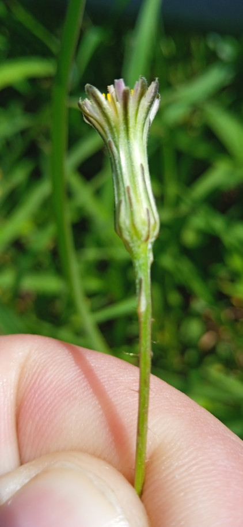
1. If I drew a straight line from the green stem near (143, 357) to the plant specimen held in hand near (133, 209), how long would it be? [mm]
16 millimetres
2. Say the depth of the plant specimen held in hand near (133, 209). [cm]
8.4 centimetres
